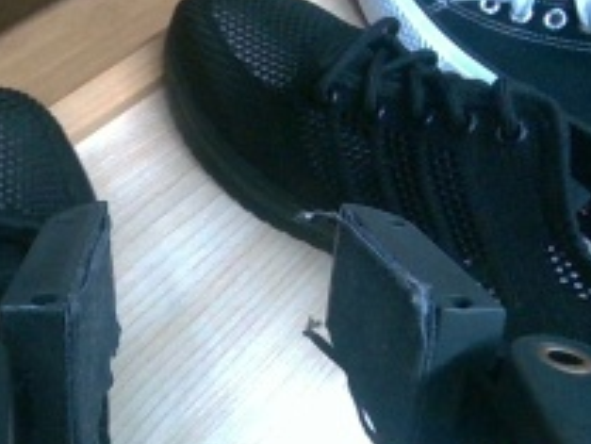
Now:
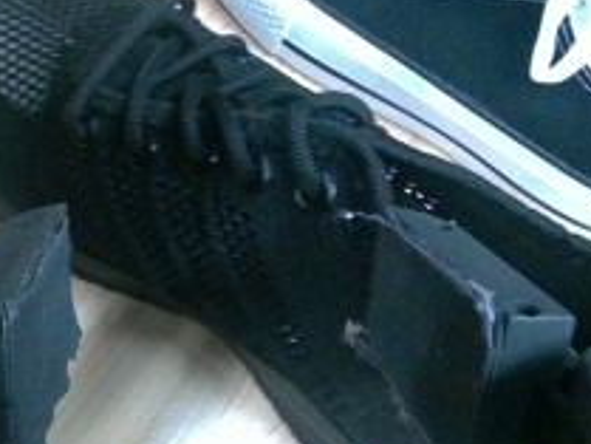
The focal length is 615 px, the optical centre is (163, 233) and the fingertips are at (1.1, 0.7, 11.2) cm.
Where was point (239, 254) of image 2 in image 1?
[443, 181]
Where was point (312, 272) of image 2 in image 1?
[500, 189]
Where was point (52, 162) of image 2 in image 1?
[287, 123]
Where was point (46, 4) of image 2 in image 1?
[289, 20]
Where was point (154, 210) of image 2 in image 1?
[375, 154]
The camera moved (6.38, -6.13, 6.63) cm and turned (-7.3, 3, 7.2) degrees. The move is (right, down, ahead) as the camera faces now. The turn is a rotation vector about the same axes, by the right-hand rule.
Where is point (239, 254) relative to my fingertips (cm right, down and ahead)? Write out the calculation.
Match in image 1: (443, 181)
Lens distortion: small
With the camera's turn undone = (443, 181) rotated by (7.3, -3, -7.2) degrees = (397, 70)
Shift in y = 70 - 254 = -184 px
Pixels from centre = 70 - 233 = -163 px
Depth = (focal length × move down - pixels from centre × move ahead) / shift = (615 × (-6.13) - (-163) × 6.63) / (-184) = (-3769.95 - (-1080.69)) / (-184) = -2689.26 / (-184) = 14.6 cm
Right of the camera = (x - centre x) × depth / focal length = (239 - 163) × 14.6 / 615 = 1.8 cm
Down from the camera = (y - centre y) × depth / focal length = (254 - 233) × 14.6 / 615 = 0.5 cm
Offset = (right, down, depth) - fingertips = (1.8, 0.5, 14.6) - (1.1, 0.7, 11.2) = (0.7, -0.2, 3.4) cm
Between the fingers? no
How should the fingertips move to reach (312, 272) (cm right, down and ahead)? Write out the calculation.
Match in image 1: (500, 189)
Lens distortion: small
With the camera's turn undone = (500, 189) rotated by (7.3, -3, -7.2) degrees = (453, 71)
Shift in y = 71 - 272 = -201 px
Pixels from centre = 71 - 233 = -162 px
Depth = (focal length × move down - pixels from centre × move ahead) / shift = (615 × (-6.13) - (-162) × 6.63) / (-201) = (-3769.95 - (-1074.06)) / (-201) = -2695.89 / (-201) = 13.4 cm
Right of the camera = (x - centre x) × depth / focal length = (312 - 163) × 13.4 / 615 = 3.2 cm
Down from the camera = (y - centre y) × depth / focal length = (272 - 233) × 13.4 / 615 = 0.8 cm
Offset = (right, down, depth) - fingertips = (3.2, 0.8, 13.4) - (1.1, 0.7, 11.2) = (2.1, 0.1, 2.2) cm
Between the fingers? no
